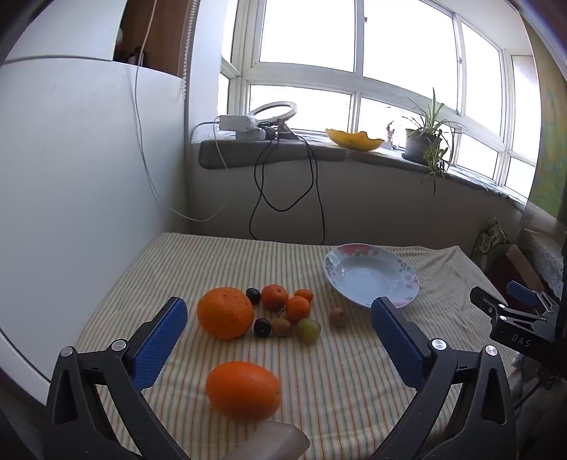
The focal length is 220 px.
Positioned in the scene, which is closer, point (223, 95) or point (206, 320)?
point (206, 320)

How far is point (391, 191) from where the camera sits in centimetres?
60.8

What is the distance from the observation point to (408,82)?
1.02m

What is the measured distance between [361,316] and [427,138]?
551mm

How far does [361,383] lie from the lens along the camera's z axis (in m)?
0.20

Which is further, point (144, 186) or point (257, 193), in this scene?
point (257, 193)

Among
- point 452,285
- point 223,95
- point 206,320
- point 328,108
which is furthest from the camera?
point 328,108

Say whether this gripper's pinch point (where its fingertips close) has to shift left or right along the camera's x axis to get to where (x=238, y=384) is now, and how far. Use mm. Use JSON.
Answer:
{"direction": "left", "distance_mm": 34}

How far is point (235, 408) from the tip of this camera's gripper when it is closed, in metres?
0.12

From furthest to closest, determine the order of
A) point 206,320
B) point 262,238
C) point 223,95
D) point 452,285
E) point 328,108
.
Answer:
point 328,108 → point 223,95 → point 262,238 → point 452,285 → point 206,320

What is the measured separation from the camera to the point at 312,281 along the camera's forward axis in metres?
0.37

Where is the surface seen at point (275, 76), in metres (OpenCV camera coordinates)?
(-0.024, -0.936, 1.041)

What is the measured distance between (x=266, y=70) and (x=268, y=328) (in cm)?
133.5

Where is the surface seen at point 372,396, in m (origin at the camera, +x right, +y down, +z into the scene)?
(0.108, 0.187, 0.183)

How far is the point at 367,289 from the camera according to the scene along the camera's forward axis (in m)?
0.35

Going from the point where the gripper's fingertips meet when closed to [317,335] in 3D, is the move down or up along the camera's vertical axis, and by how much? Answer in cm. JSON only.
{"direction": "down", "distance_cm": 9.2}

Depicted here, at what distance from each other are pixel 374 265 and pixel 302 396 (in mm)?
288

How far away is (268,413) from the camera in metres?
0.14

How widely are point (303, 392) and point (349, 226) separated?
1.817ft

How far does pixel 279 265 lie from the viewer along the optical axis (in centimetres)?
40.1

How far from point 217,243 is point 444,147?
67.4cm

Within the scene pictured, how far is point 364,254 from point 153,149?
0.51 m

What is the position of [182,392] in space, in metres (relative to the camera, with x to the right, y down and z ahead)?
(-0.107, 0.175, 0.178)

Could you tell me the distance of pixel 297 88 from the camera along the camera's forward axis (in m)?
1.11

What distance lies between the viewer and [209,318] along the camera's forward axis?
237 mm

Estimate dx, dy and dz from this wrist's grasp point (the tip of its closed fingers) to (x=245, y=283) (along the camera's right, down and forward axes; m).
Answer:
(-0.057, 0.046, 0.225)

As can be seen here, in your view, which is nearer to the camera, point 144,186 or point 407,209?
point 144,186
